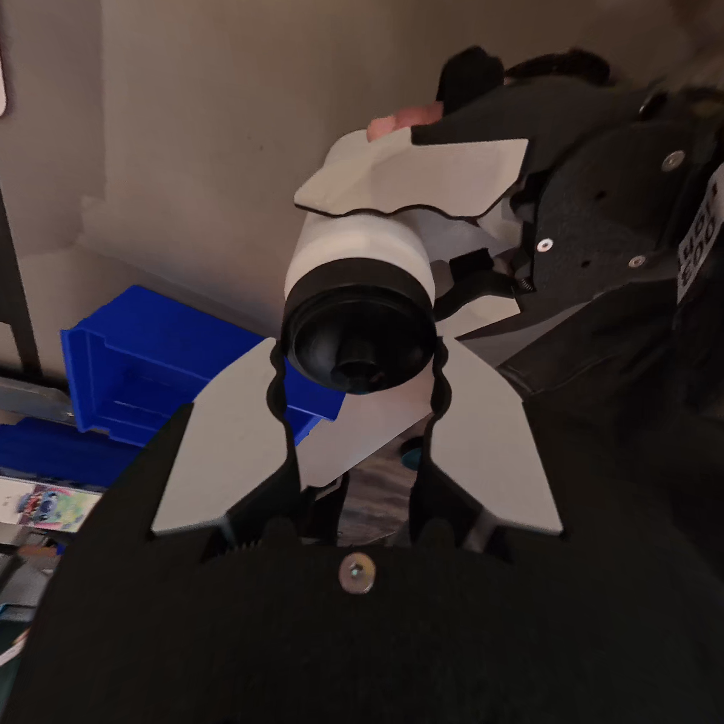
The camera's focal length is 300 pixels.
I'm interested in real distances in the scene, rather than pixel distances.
The straight-line distance between the spot at pixel x=178, y=89 and the spot at pixel x=344, y=339 is 26.4 cm.
The z-distance from the camera to the spot at pixel x=178, y=89 is 23.1 cm.
Between the spot at pixel x=243, y=68 and the spot at pixel x=55, y=28, the distance is 12.7 cm.
The spot at pixel x=55, y=28 sits 20.9 cm from the camera.
From where the picture was taken, the spot at pixel x=611, y=581 is about 5.1 cm away.
The camera is separated from the spot at pixel x=344, y=339 by 11.6 cm.
